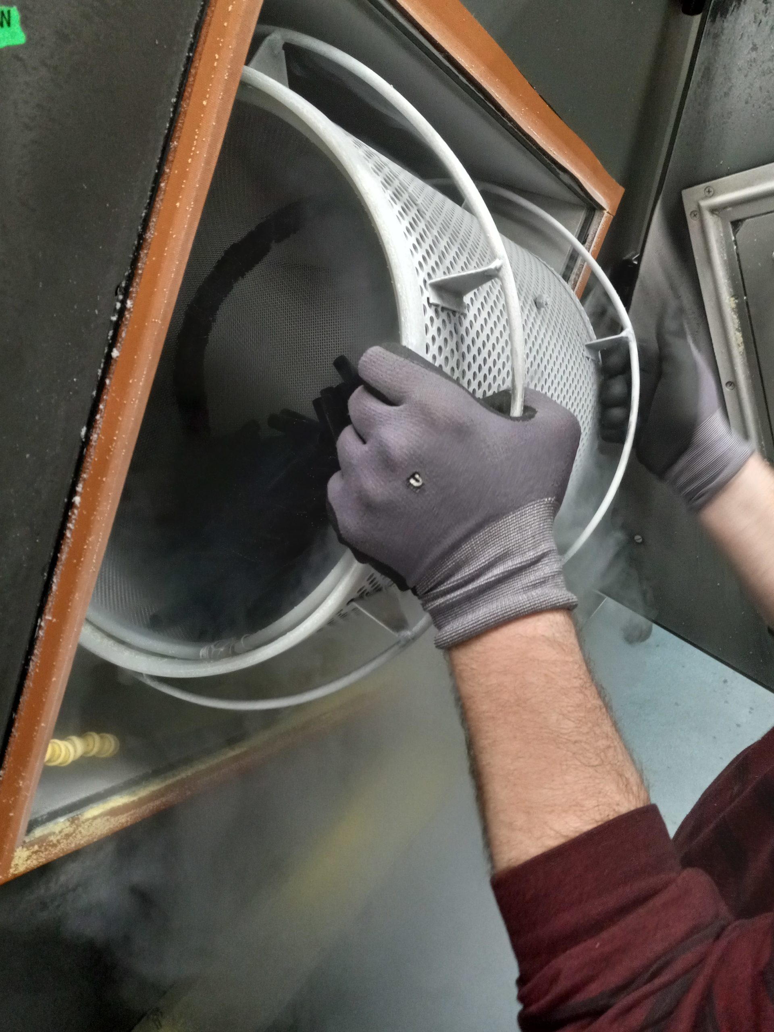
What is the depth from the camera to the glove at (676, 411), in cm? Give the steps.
Edges: (610, 346), (702, 507)
Real span across the view ≈ 16.7 cm
Apparent span = √((702 − 610)² + (507 − 346)²) = 185 px
Focal length ≈ 800 px
Depth = focal length × real span ÷ apparent span = 800 × 16.7 ÷ 185 = 72.2 cm
